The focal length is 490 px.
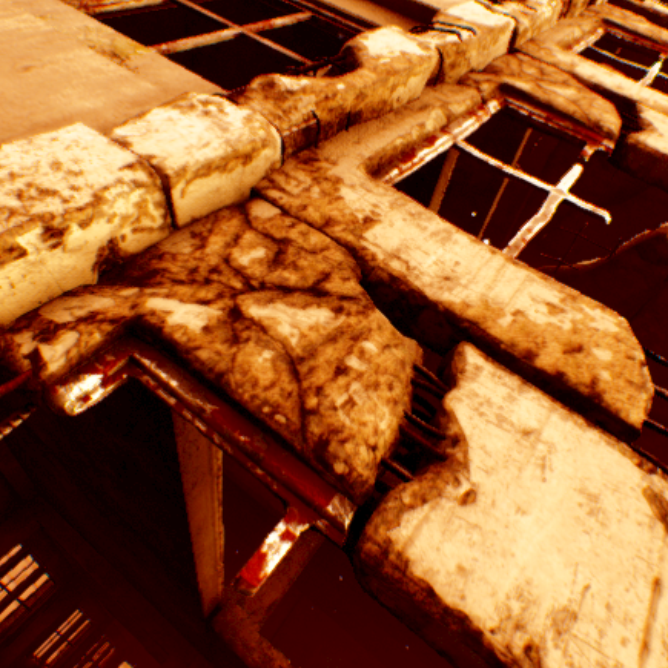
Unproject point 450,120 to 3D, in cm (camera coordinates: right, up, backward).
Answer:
(63, 115, -252)

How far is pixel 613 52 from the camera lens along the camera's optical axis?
5.64 metres

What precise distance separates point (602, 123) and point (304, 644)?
1480cm

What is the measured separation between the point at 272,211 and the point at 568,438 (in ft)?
3.93

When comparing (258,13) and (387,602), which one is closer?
(387,602)

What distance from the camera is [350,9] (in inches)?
129

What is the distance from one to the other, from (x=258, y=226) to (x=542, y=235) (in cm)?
993

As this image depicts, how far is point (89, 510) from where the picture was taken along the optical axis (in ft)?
24.1

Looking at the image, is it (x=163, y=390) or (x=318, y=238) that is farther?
(x=318, y=238)

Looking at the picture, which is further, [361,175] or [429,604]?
[361,175]

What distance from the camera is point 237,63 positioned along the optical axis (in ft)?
16.2

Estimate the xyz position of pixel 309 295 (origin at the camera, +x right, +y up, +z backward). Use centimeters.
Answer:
(-7, 13, -153)

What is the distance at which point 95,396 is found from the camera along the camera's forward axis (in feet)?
4.26

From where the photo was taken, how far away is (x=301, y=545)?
10.6m

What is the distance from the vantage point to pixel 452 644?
3.48ft

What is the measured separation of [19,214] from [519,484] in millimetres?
1399

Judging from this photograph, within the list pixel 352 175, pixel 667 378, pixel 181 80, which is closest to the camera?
pixel 352 175

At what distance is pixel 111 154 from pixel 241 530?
48.7 ft

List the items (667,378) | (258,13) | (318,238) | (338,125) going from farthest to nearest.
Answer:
1. (667,378)
2. (258,13)
3. (338,125)
4. (318,238)

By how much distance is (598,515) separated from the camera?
1.19m

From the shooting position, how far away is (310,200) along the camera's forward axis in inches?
70.7

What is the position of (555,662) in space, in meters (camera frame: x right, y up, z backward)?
(0.44, -0.64, -0.99)

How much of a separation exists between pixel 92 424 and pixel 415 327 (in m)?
3.32
